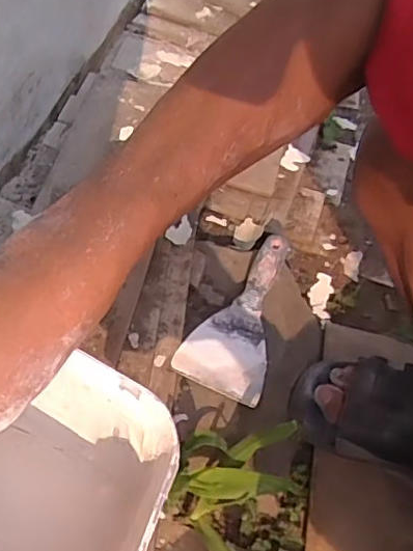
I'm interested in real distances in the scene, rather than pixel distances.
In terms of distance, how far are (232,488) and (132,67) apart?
65.4 cm

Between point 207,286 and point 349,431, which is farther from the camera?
point 207,286

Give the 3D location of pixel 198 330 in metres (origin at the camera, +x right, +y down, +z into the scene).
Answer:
(-0.010, 0.059, 0.630)

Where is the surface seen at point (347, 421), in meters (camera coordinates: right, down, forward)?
(0.143, 0.150, 0.621)

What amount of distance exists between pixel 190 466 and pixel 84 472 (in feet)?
0.96

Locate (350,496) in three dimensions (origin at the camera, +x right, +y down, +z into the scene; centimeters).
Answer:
(14.7, 23.0, 63.2)

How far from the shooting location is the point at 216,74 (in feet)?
0.91

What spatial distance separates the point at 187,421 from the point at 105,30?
2.046 feet

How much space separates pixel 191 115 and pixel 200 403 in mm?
402

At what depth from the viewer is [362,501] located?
631 millimetres

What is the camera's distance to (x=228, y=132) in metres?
0.26

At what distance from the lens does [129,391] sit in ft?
0.88

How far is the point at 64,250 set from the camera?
22.0 centimetres

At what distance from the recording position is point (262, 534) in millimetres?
602

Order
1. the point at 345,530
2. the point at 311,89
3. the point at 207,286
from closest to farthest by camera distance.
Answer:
the point at 311,89
the point at 345,530
the point at 207,286

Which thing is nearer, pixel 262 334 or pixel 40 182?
pixel 262 334

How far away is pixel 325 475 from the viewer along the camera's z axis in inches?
25.03

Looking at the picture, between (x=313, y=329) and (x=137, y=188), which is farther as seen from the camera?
(x=313, y=329)

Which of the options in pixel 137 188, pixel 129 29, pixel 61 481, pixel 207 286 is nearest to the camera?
pixel 137 188

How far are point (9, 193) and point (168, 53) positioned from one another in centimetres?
36.5

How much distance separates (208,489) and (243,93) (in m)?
0.38

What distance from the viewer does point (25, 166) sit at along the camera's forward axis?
2.490ft

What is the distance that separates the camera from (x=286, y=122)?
0.902 ft
